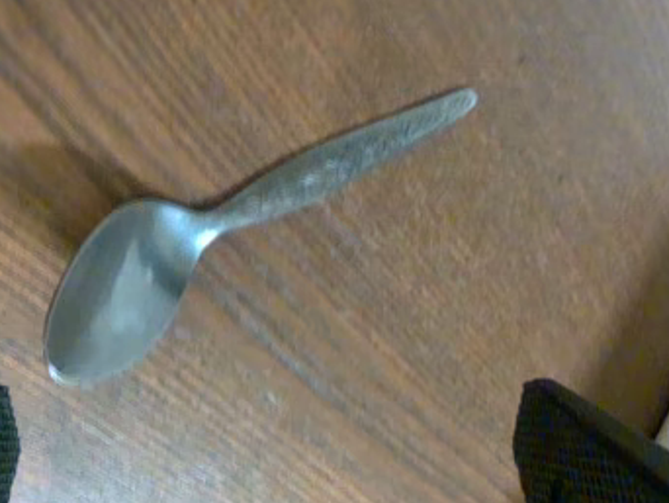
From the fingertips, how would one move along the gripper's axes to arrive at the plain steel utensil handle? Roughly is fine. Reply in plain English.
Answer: 15 mm right, 10 mm up and 72 mm forward to reach the plain steel utensil handle.
